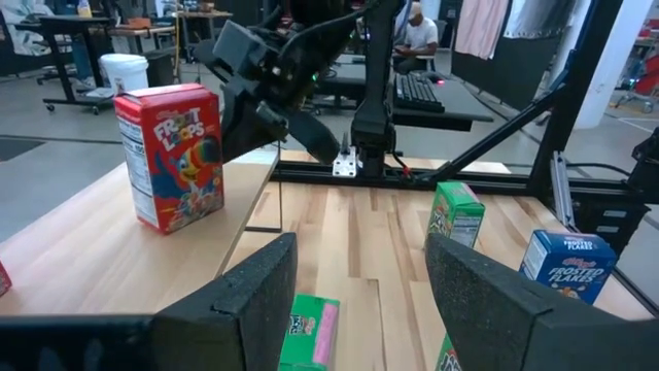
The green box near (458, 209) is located 35.7 centimetres from the end effector's fingertips.
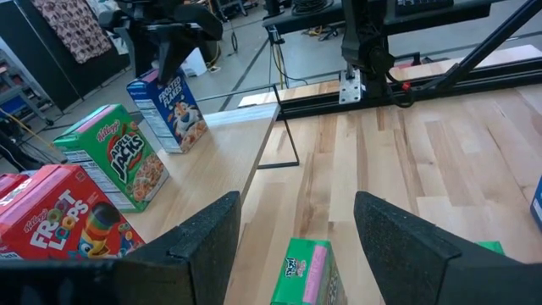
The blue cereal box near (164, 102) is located 34.6 centimetres from the end effector's fingertips.
